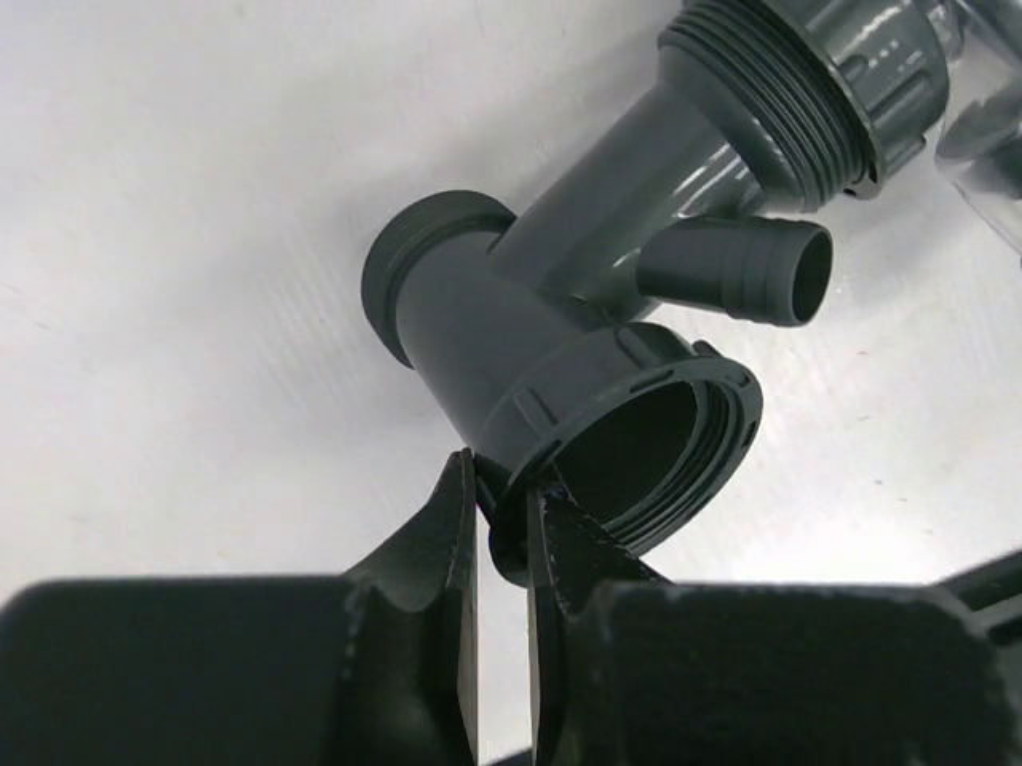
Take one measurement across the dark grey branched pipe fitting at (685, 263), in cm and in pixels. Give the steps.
Actual size ≈ 13.4 cm
Endpoints: (459, 430), (947, 72)
Size in the image = √((947 - 459)² + (430 - 72)²) = 605 px
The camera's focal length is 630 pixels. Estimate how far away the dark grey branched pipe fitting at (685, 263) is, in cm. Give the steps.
Distance = focal length · actual size / size in the image = 630 · 13.4 / 605 = 14.0 cm
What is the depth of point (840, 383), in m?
0.229
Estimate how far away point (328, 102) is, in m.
0.209
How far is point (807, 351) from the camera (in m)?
0.226
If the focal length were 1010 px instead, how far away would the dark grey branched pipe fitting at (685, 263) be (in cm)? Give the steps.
Distance = focal length · actual size / size in the image = 1010 · 13.4 / 605 = 22.4 cm
